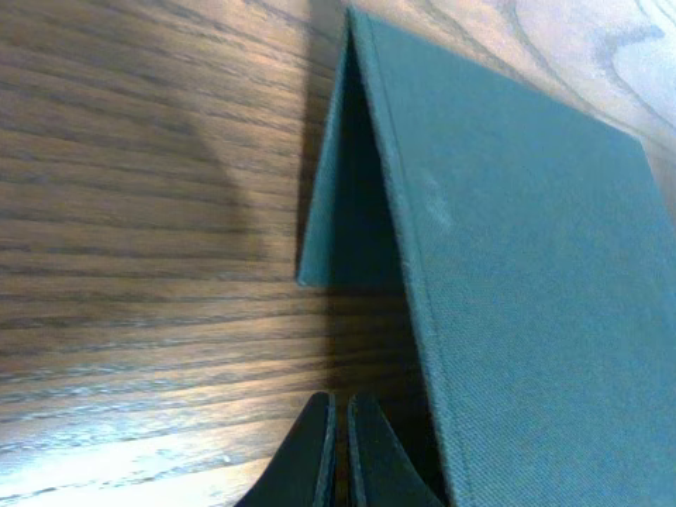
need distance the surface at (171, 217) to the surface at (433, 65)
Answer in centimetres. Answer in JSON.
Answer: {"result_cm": 8.7}
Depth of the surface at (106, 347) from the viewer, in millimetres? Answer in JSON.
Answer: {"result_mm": 109}
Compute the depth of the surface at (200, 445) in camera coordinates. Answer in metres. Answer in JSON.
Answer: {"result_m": 0.124}
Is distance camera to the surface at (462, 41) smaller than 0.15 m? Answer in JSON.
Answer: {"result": false}
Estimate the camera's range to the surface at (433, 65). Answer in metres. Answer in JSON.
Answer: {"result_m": 0.136}
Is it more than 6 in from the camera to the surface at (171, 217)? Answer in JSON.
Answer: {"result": false}
